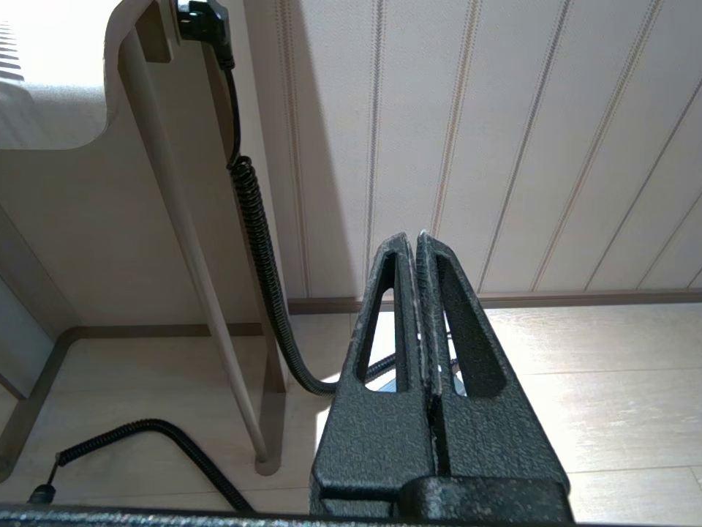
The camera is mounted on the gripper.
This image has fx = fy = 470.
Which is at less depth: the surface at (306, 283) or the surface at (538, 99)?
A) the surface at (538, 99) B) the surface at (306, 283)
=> A) the surface at (538, 99)
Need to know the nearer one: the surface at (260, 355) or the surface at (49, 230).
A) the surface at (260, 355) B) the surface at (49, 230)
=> B) the surface at (49, 230)
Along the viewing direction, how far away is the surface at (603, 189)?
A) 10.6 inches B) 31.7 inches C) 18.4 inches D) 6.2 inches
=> B) 31.7 inches
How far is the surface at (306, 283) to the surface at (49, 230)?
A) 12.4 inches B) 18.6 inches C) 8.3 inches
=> B) 18.6 inches
